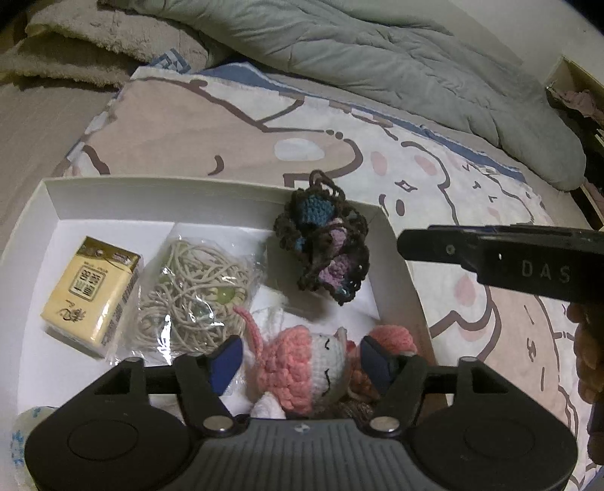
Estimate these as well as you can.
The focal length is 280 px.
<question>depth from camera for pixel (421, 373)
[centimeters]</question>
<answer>8.5 cm.</answer>
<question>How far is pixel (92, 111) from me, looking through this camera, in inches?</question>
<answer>11.3 in.</answer>
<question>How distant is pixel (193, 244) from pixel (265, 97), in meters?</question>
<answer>0.296 m.</answer>
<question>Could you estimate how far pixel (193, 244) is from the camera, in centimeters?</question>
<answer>18.8 cm.</answer>
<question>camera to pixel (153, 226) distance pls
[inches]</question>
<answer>8.5 in.</answer>
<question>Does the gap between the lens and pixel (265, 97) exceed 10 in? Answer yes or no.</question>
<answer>Yes.</answer>
